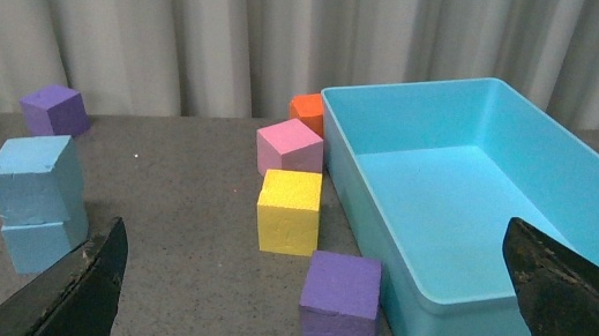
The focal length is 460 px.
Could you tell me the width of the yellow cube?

59 mm

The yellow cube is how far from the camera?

447 mm

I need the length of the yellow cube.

83 mm

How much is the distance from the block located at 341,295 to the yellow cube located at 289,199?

116 mm

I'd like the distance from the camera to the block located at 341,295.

355 mm

